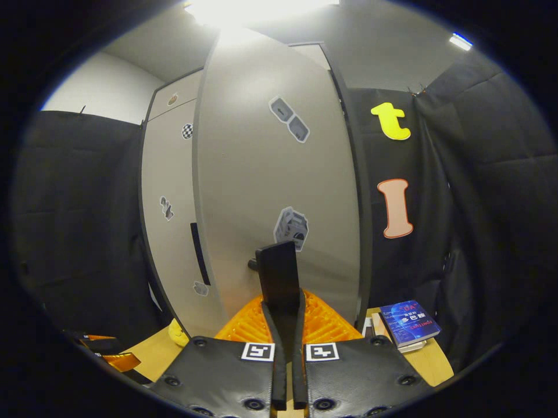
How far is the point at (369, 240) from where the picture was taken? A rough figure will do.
It's about 28cm away.

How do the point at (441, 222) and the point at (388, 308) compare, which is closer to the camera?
The point at (388, 308), it seems.

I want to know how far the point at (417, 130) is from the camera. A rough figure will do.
Its depth is about 75cm.

